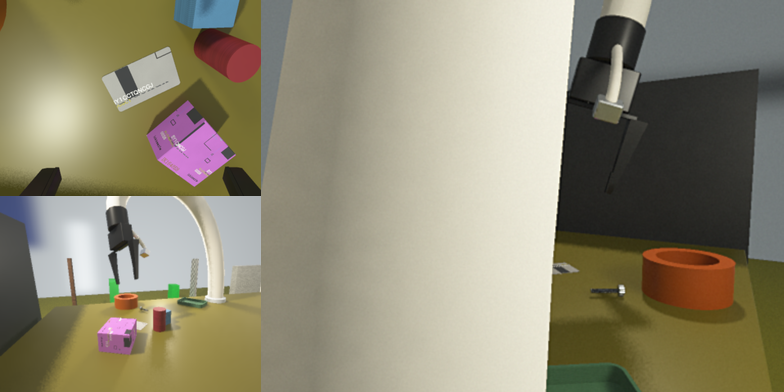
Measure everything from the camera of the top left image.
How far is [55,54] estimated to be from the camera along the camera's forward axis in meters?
0.220

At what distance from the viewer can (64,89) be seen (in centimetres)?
24.1

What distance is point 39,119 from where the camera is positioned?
25.2 centimetres

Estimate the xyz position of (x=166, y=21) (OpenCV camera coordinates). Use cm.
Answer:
(3.9, -8.2, 22.7)

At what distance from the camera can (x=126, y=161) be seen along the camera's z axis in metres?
0.318

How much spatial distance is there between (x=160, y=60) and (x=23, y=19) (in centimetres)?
14.4

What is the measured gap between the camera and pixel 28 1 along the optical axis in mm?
193

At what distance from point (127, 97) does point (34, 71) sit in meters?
0.105

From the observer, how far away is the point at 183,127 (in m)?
0.262

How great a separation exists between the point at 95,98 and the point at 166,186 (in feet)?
0.717

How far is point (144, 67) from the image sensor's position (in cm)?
24.7

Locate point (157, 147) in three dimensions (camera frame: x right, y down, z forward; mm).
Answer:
(35, 64, 271)

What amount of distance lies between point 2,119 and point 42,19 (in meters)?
0.120

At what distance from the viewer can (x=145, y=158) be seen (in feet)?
1.061

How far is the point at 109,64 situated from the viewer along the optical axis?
237 millimetres

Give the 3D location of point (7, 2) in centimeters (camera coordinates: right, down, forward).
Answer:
(-10.7, -8.2, 19.0)
